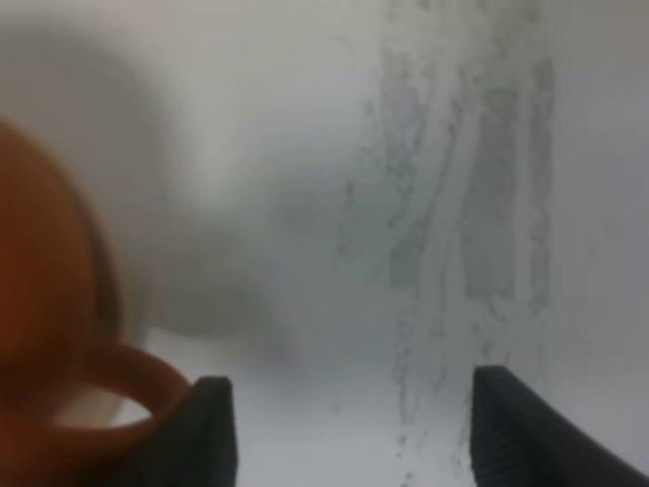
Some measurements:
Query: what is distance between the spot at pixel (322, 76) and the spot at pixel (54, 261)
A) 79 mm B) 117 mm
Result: A) 79 mm
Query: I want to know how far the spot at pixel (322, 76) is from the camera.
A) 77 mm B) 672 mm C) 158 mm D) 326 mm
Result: C) 158 mm
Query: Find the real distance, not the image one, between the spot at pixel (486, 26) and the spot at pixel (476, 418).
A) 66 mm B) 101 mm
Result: B) 101 mm
